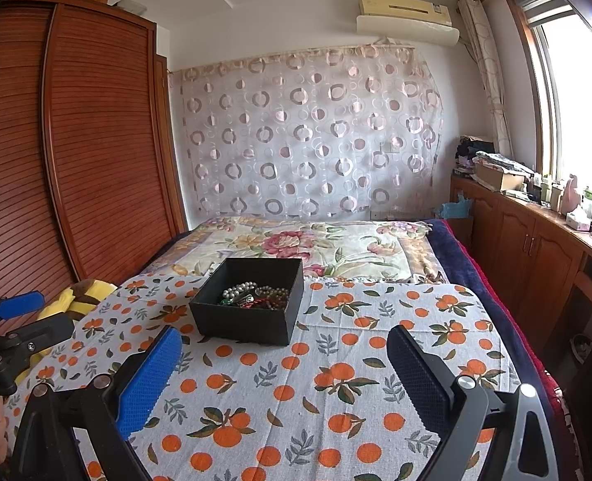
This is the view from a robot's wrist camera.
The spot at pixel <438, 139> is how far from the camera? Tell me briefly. 179.0 centimetres or so.
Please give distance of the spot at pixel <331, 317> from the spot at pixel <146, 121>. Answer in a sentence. That's roughly 136.0 centimetres.
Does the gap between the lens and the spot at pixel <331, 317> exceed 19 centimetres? Yes
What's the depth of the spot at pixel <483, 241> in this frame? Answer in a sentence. Its depth is about 142.3 centimetres.
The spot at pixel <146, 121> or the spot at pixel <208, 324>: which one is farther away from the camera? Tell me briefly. Probably the spot at pixel <146, 121>.
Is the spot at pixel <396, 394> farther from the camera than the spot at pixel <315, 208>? No
